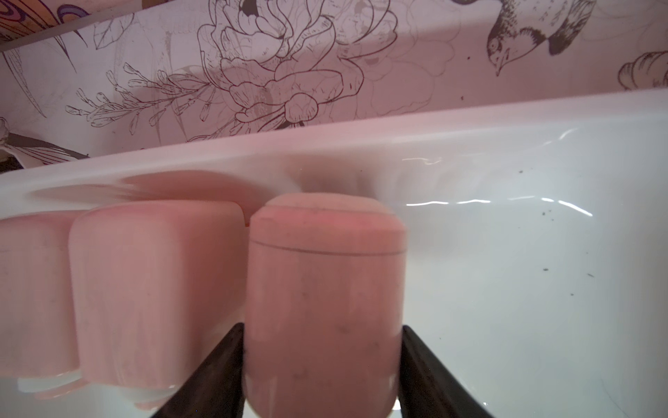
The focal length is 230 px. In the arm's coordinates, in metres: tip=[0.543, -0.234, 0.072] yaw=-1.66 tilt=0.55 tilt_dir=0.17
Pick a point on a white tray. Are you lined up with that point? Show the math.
White tray: at (537, 279)
Spot straight below the gripper: (335, 297)
Error right in the picture ≈ 0.105 m
Error up in the picture ≈ 0.015 m
Picture right, in the arm's axes = (cos(yaw), sin(yaw)) = (cos(-1.66), sin(-1.66)) = (-0.089, -0.996)
Picture up, in the arm's axes = (-sin(yaw), cos(yaw)) = (0.996, -0.089)
Move = error right · picture right + error up · picture up = 0.105 · (-0.089, -0.996) + 0.015 · (0.996, -0.089) = (0.006, -0.106) m
New position = tip + move = (0.543, -0.234) + (0.006, -0.106) = (0.549, -0.340) m
Length of the move = √(0.006² + (-0.106)²) = 0.106 m
Lined up (within 0.02 m)? 0.106 ≥ 0.02, so no
